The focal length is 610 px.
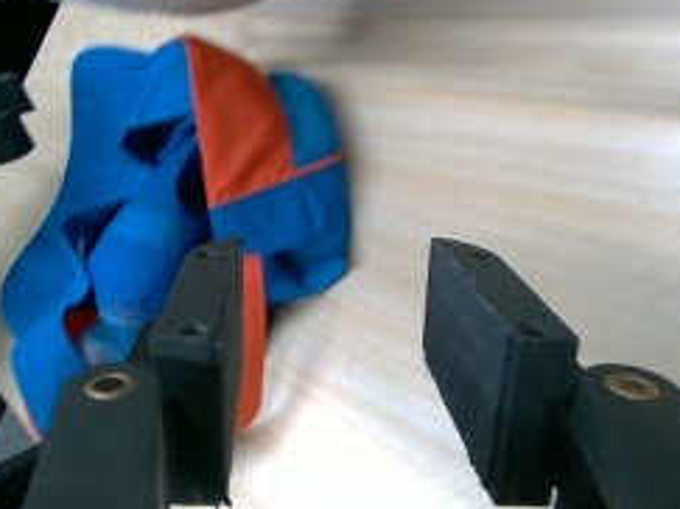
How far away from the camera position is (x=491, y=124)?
0.207 m

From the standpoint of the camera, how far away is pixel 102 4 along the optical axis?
6.16 inches

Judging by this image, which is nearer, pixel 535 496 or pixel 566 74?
pixel 535 496

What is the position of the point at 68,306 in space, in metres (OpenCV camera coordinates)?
(-0.124, 0.024, 0.267)

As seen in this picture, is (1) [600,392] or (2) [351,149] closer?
(1) [600,392]

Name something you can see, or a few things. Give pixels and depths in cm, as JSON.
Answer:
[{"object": "blue cap", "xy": [155, 236], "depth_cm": 24.1}]

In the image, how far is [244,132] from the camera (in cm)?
22.4

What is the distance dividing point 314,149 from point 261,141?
20mm

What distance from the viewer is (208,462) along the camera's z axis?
0.249ft

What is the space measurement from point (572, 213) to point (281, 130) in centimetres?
10.5

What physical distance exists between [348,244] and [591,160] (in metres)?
0.086

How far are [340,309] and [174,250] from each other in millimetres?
74

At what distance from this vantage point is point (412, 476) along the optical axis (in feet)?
0.606

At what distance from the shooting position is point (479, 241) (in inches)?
7.72

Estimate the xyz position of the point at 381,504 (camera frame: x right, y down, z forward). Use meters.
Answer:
(0.012, 0.076, 0.188)

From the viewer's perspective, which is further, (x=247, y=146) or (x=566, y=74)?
(x=247, y=146)

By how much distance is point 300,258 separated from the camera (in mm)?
222

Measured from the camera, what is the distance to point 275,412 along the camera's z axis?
22.3 cm
